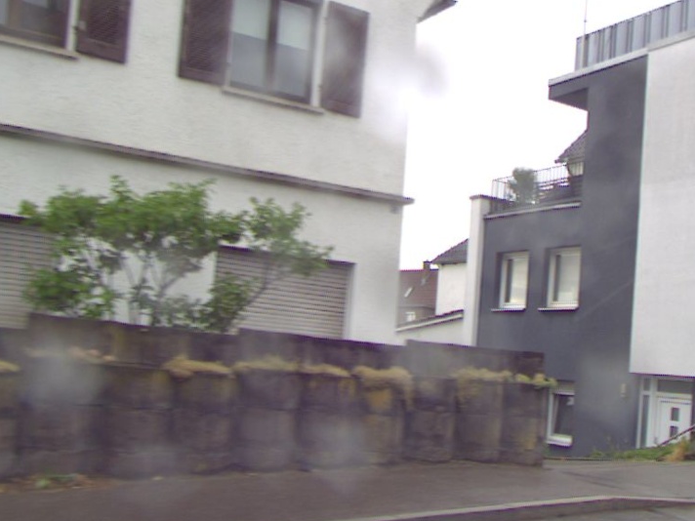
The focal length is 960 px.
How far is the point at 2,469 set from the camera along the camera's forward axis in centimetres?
680

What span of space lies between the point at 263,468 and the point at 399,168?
18.7 ft

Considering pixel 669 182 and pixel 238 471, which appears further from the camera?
pixel 669 182

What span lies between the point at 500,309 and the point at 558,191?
3.00m

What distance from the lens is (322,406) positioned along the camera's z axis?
317 inches

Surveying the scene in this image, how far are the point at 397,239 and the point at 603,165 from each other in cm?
940

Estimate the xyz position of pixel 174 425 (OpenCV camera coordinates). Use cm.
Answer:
(-136, 126, 753)

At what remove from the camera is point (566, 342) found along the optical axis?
2053 centimetres

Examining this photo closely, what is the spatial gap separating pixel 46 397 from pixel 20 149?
405 centimetres

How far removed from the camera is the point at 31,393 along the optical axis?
6949 mm

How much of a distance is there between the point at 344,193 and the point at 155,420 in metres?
5.17

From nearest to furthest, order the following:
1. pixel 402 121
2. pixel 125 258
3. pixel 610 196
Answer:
pixel 125 258
pixel 402 121
pixel 610 196

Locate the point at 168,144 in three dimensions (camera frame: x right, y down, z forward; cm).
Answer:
(-202, -125, 1096)

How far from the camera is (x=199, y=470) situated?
292 inches

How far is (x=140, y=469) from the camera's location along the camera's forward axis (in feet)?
23.6

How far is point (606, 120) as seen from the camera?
20350 millimetres

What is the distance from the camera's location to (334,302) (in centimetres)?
1205

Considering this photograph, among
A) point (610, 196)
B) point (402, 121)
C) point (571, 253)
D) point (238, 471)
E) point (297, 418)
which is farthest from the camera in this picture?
point (571, 253)

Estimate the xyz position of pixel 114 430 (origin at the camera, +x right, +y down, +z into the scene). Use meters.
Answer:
(-1.75, 1.23, 7.19)

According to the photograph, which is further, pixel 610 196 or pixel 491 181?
pixel 491 181

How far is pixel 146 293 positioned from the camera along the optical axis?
30.5ft

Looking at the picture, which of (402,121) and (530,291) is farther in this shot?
(530,291)

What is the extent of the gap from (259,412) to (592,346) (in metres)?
13.4
